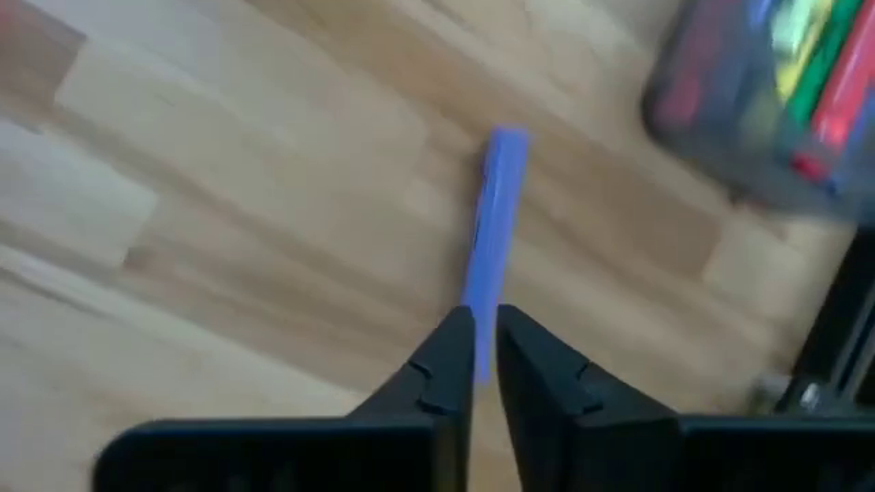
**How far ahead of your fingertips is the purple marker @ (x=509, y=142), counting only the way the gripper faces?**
116 millimetres

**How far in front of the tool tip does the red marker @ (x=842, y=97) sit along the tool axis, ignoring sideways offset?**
135 millimetres

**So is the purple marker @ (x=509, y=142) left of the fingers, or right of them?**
right

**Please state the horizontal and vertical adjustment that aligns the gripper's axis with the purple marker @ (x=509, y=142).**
right: 19 millimetres, up: 28 millimetres

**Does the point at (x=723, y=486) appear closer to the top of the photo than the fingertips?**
no

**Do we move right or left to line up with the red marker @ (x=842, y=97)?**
right

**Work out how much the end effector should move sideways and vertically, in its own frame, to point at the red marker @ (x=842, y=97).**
right: 186 millimetres, up: 48 millimetres

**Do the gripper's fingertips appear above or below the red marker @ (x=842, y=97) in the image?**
below

